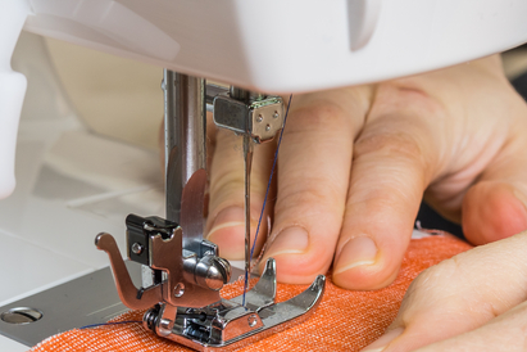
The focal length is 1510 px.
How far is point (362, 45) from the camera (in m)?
0.251
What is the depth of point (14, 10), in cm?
26.2
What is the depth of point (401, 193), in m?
0.327
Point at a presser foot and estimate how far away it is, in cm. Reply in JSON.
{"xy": [232, 315], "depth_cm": 28.1}
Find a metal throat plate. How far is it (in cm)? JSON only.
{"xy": [57, 308], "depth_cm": 29.4}
